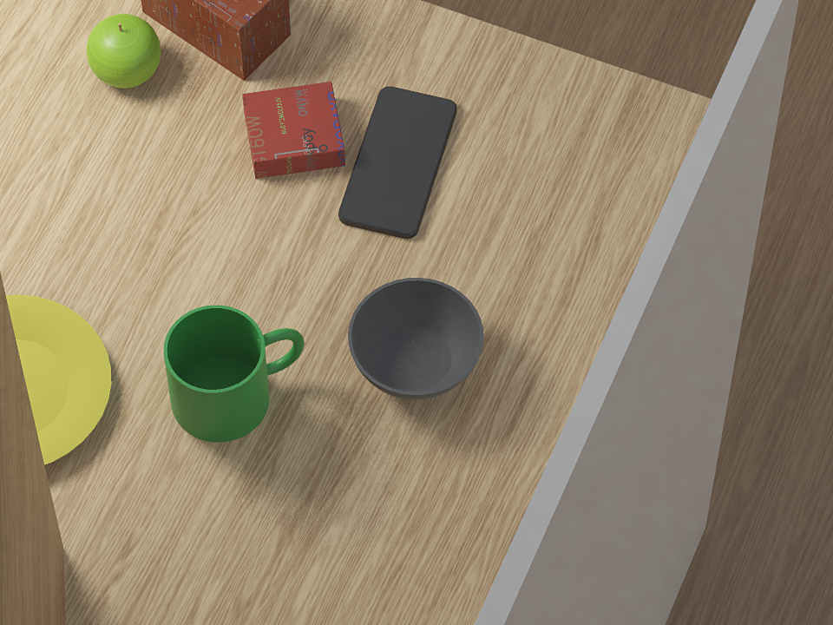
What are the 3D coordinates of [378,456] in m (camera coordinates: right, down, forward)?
(-0.032, 0.122, 2.602)

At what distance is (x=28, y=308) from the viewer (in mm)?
2661

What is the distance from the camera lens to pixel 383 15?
2837 mm

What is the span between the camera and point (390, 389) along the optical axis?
8.482 ft

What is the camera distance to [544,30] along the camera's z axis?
3.866 meters

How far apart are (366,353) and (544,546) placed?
0.386 metres

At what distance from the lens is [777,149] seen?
377.4cm

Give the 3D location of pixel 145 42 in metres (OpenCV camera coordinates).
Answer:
(-0.244, -0.243, 2.755)

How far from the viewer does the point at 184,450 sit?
260.5cm

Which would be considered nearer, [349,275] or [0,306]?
[0,306]

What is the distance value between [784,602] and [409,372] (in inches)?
38.02

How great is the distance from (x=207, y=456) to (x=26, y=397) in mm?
318

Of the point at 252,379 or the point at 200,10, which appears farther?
the point at 200,10

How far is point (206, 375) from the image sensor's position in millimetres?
2638

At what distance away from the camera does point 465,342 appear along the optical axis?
2.639 m

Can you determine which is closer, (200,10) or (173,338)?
(173,338)

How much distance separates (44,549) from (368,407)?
1.204ft

